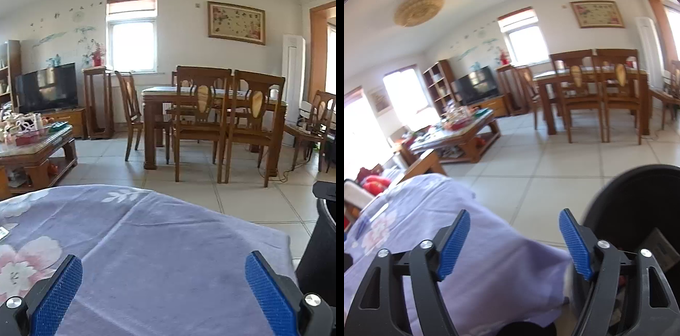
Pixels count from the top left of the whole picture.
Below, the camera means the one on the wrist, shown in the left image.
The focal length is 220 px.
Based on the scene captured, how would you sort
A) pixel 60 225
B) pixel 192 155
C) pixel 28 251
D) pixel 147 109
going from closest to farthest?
pixel 28 251 < pixel 60 225 < pixel 147 109 < pixel 192 155

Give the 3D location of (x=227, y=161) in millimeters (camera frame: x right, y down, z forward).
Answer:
(545, -65, 1997)

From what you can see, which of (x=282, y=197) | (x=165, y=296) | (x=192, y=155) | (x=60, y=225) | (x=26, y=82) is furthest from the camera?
(x=26, y=82)

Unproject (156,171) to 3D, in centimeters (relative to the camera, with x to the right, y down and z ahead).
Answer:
(-11.0, 3.4, 224.5)

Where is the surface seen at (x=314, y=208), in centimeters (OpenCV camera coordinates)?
(128.6, 31.4, 163.6)

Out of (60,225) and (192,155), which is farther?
(192,155)

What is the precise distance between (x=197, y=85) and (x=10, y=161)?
1679 mm

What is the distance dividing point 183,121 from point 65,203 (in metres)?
1.700

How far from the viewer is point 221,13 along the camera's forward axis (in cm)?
298.1

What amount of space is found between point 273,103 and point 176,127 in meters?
0.875

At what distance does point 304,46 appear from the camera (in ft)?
8.811

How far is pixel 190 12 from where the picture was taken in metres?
3.004

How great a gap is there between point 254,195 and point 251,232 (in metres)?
1.685

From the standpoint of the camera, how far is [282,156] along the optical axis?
2.757 meters

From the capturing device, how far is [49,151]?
5.915ft

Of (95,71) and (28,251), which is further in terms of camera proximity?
(95,71)

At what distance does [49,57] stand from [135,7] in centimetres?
172.6

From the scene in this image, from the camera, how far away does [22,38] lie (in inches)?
121.02

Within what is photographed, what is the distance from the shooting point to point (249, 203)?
1.713 m

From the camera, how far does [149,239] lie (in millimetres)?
269

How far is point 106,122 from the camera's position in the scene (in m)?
3.302

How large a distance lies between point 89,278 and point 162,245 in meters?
0.096

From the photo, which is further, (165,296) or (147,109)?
(147,109)
